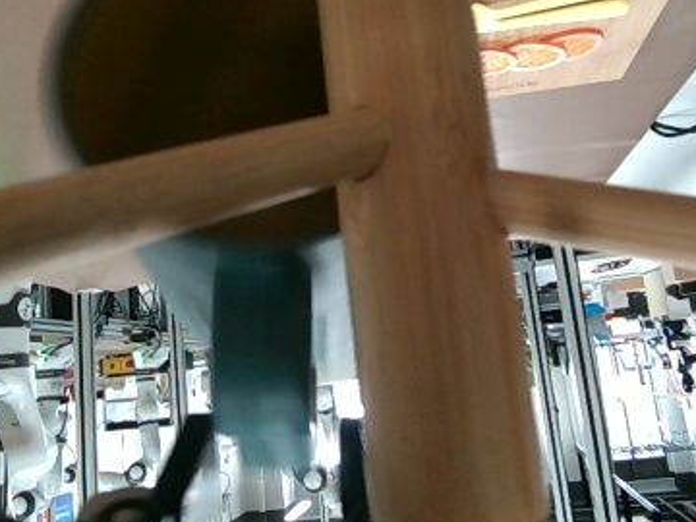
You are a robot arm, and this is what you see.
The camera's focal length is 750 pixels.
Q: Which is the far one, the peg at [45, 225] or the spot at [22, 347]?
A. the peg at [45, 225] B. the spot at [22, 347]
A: B. the spot at [22, 347]
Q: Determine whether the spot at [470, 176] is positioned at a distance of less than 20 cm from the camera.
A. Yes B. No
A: A. Yes
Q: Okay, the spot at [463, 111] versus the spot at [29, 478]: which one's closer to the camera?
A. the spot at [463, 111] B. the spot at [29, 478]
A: A. the spot at [463, 111]
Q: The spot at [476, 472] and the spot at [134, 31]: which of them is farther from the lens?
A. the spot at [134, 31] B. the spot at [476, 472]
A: A. the spot at [134, 31]
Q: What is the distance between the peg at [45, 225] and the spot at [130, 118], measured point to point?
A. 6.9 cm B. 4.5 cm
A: A. 6.9 cm
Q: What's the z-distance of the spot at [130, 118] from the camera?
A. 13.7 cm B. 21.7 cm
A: A. 13.7 cm
